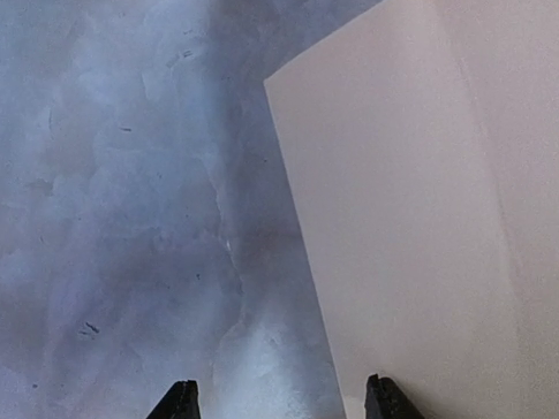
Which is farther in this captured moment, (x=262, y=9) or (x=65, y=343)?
(x=262, y=9)

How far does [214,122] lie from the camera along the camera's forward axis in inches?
5.75

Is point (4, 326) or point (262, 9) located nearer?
point (4, 326)

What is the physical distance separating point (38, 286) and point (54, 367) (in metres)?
0.03

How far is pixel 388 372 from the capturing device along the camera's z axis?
0.319ft

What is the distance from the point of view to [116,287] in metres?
0.14

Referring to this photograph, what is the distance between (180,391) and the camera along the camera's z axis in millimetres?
85

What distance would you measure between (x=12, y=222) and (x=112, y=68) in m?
0.07

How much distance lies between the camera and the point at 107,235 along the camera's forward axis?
13.7cm

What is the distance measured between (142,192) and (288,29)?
86 mm

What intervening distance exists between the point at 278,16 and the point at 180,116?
0.189 feet

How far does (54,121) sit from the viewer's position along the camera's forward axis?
5.33 inches

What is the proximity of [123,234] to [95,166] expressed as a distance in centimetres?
2.7

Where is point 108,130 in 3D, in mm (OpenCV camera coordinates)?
(-63, -29, 139)

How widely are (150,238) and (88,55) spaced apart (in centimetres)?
7.6

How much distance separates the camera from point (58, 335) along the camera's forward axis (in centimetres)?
13.1

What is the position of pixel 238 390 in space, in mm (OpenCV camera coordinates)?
(-15, 68, 142)

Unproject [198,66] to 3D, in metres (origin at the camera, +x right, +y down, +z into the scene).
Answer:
(-0.031, -0.054, 0.146)

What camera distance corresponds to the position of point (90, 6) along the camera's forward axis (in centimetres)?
13.9

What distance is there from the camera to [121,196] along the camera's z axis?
0.14 meters
